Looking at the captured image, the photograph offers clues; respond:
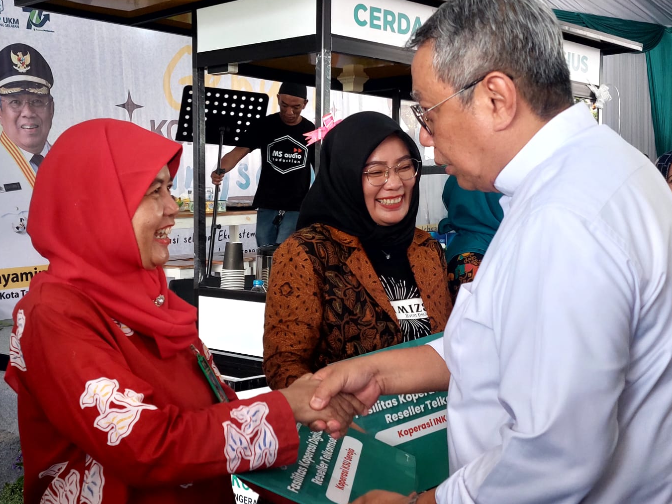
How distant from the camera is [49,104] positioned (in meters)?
7.01

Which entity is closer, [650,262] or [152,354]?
[650,262]

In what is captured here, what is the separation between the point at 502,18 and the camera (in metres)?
1.24

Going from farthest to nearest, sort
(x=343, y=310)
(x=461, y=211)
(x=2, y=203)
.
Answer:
(x=2, y=203), (x=461, y=211), (x=343, y=310)

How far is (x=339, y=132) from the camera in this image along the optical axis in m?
2.43

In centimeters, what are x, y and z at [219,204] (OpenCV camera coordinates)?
(-106, -43, 660)

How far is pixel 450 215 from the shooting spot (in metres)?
3.59

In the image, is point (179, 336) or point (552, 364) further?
point (179, 336)

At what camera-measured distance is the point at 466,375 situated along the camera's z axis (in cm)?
123

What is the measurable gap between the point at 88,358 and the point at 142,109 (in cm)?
688

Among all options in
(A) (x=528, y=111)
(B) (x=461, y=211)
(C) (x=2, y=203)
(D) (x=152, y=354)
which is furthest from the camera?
(C) (x=2, y=203)

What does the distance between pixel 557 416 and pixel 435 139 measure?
1.95ft

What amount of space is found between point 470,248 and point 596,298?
2.29m

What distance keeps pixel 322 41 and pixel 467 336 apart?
2915 millimetres

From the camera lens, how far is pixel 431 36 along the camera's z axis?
1.34 metres

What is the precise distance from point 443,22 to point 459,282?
178 centimetres

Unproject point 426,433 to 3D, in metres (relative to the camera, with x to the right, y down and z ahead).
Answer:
(0.23, 0.45, 1.82)

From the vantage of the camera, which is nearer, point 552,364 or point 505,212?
point 552,364

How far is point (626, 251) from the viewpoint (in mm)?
1043

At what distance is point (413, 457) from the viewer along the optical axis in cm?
171

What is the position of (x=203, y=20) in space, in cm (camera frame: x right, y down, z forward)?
(-82, -144, 454)

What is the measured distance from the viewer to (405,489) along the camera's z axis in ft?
5.21

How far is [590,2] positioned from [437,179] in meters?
3.00
